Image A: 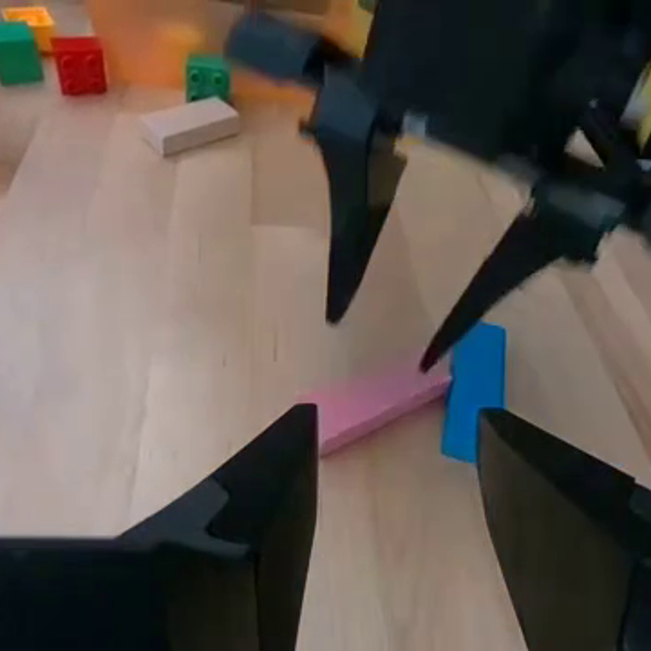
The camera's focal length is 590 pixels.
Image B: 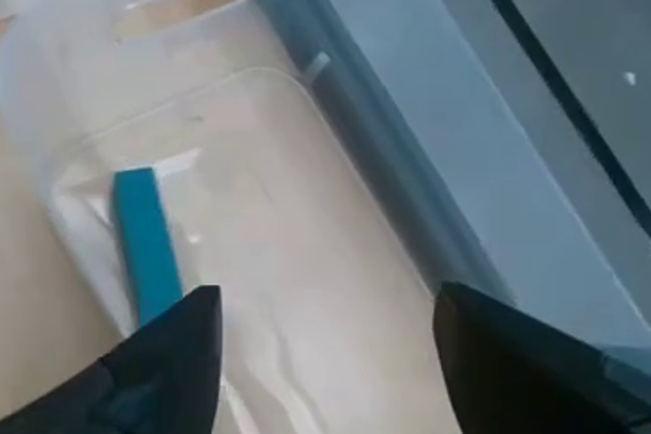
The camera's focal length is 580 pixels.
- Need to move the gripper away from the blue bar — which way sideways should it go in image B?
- right
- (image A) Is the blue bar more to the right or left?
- right
